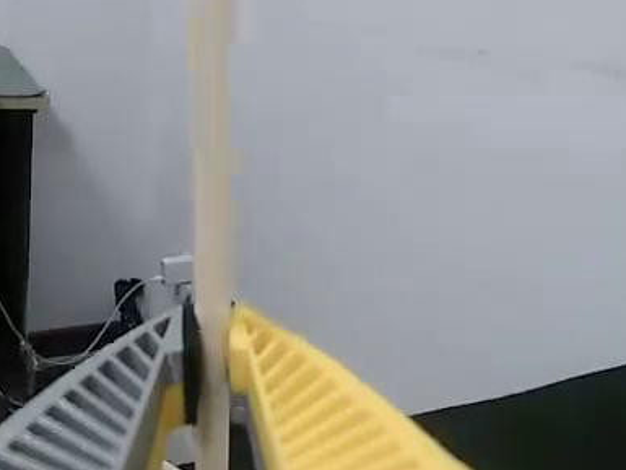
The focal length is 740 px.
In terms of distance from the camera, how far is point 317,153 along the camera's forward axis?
3.471 feet

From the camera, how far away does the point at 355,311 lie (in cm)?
105.2

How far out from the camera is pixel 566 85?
0.729 meters

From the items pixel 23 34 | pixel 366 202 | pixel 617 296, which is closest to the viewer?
pixel 617 296

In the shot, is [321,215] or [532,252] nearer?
[532,252]

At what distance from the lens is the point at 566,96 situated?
2.397 ft

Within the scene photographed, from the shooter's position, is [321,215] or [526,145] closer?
[526,145]

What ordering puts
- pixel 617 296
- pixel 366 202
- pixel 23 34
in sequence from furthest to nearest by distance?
pixel 23 34, pixel 366 202, pixel 617 296

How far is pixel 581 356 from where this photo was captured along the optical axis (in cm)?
77.2

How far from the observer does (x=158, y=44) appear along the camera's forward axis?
147.9 centimetres

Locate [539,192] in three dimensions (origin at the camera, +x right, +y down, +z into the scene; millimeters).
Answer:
(226, -43, 773)

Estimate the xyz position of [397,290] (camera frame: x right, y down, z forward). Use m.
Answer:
(0.108, 0.070, 0.971)

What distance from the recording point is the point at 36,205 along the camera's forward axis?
155.7 centimetres

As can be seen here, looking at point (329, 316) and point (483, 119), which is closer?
point (483, 119)

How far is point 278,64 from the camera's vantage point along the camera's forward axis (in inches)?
43.21

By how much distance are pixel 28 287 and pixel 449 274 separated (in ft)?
3.546

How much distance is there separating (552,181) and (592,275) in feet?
0.321

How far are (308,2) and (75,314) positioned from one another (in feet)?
3.276

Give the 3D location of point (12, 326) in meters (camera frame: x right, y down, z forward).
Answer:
(-0.662, 0.202, 1.591)

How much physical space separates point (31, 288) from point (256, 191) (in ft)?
2.302

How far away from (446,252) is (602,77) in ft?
0.894

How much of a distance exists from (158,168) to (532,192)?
3.226 ft

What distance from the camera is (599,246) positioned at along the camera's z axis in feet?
2.404
